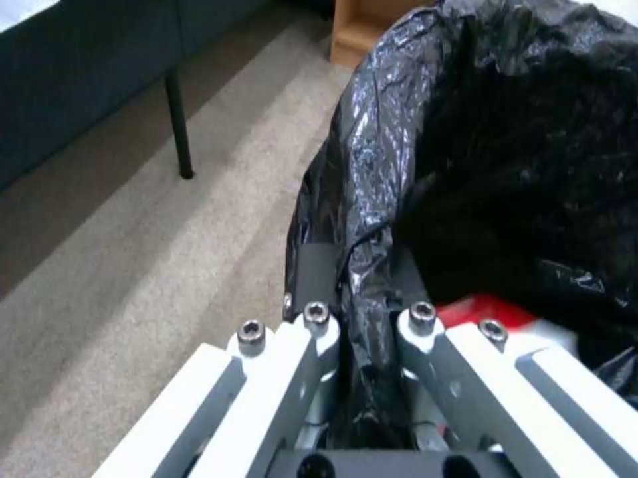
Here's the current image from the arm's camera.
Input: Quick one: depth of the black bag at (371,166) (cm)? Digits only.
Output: 10.9
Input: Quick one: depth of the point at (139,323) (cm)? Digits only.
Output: 48.7
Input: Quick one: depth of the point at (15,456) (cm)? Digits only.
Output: 37.4
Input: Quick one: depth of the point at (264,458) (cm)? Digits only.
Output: 6.3
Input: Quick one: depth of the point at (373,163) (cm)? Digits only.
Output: 10.9
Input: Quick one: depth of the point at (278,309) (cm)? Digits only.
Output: 53.3
